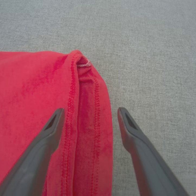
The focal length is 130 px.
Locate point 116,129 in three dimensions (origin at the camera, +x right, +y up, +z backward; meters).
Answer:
(0.018, -0.030, -0.125)

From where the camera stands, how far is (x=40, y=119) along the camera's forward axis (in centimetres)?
12.2

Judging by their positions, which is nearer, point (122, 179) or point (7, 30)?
point (122, 179)

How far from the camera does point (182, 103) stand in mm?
137

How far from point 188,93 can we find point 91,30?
0.132 m

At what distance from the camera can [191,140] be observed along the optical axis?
0.123m

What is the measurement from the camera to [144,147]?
0.071m

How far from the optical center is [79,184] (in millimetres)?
104

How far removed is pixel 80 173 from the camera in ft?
0.351

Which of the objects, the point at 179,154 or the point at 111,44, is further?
the point at 111,44

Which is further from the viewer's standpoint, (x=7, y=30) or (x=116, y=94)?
(x=7, y=30)

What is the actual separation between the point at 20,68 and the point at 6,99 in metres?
0.034

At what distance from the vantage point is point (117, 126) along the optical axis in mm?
126

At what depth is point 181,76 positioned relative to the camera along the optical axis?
15.1cm

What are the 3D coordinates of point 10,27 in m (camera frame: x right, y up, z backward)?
(-0.105, 0.084, -0.161)

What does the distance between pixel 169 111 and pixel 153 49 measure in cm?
7.8

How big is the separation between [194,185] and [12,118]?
0.175 metres
